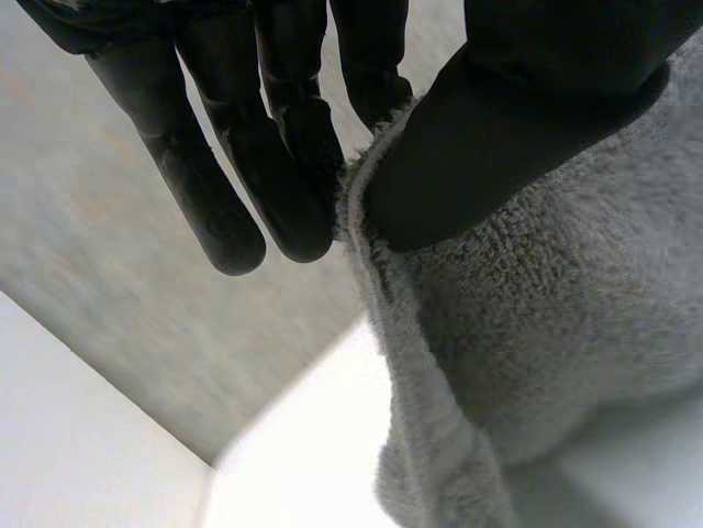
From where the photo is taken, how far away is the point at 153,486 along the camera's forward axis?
1.867 feet

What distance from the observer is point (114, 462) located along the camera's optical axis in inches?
21.75

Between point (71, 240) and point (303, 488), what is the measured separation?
1.606 ft

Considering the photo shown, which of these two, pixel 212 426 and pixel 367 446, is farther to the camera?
pixel 212 426

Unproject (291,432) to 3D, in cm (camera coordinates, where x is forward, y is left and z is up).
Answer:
(62.5, 8.9, -24.0)

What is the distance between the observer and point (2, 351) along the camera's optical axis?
1.809ft

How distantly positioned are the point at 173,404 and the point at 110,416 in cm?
10.3

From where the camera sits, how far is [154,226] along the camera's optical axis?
0.658m

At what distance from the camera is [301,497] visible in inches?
20.22

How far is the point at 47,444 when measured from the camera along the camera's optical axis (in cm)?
49.6

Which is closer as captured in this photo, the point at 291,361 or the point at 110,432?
the point at 110,432

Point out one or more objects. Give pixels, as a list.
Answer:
- towel [549,331]

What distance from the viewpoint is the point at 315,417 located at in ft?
2.025

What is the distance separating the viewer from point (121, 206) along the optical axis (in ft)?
2.117

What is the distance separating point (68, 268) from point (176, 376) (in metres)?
0.231

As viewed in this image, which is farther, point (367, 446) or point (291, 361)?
point (291, 361)

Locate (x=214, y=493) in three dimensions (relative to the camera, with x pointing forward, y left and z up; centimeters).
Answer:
(62.5, 20.1, -32.9)

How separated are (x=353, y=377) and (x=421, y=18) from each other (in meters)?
0.579
